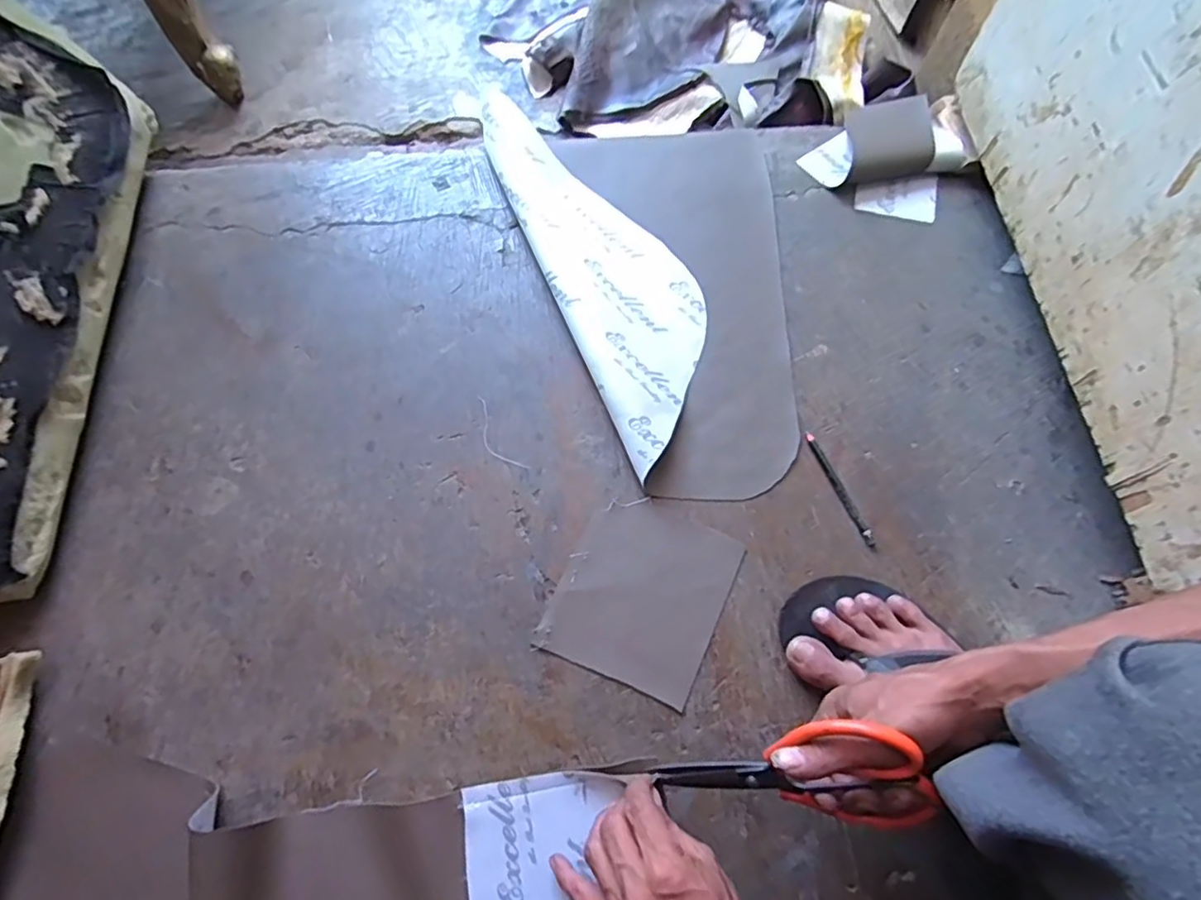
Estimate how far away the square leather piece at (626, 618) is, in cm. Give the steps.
Opposite edges: (679, 515), (605, 677)
Real size across the line of sight ≈ 16.2 cm
Size in the image = sqrt((679 - 605)^2 + (677 - 515)^2) = 178 px
Focal length ≈ 620 px
Depth = focal length * real size / size in the image = 620 * 16.2 / 178 = 56.4 cm
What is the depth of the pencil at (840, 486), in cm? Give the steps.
Opposite edges: (806, 433), (875, 549)
Real size across the line of sight ≈ 13.1 cm
Size in the image = sqrt((875 - 806)^2 + (549 - 433)^2) = 135 px
Depth = focal length * real size / size in the image = 620 * 13.1 / 135 = 60.2 cm
